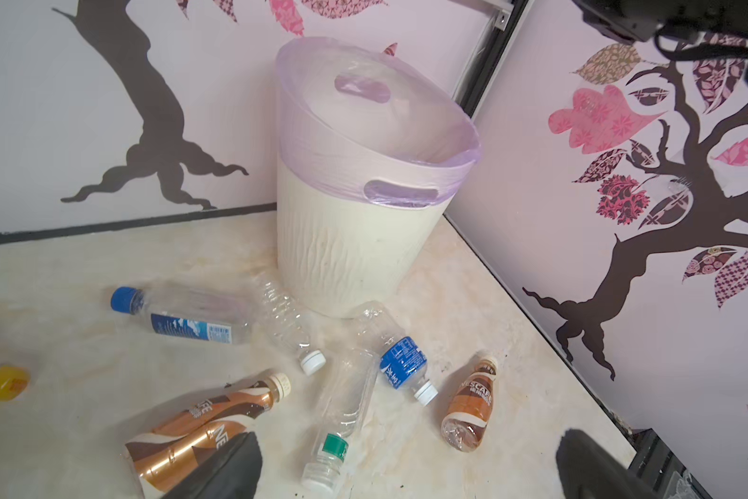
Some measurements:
width of the brown coffee bottle at pixel column 469, row 404 in cm?
Answer: 5.9
Estimate depth: the bin. Answer in cm.
Answer: 41.8
Tell me the distance from the viewpoint to the blue-labelled bottle at pixel column 402, row 362. Answer in cm.
Answer: 46.1
Work out how long the brown coffee bottle at pixel column 469, row 404 is. Answer in cm.
Answer: 16.1
